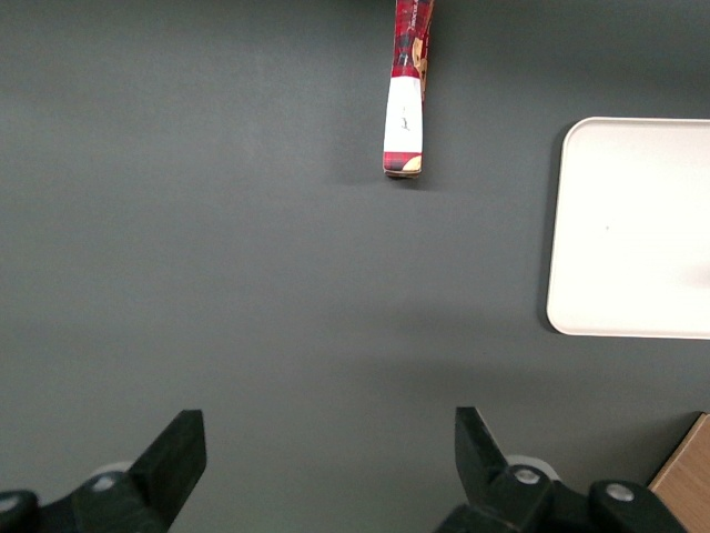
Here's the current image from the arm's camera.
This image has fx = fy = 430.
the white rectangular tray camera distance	53.2cm
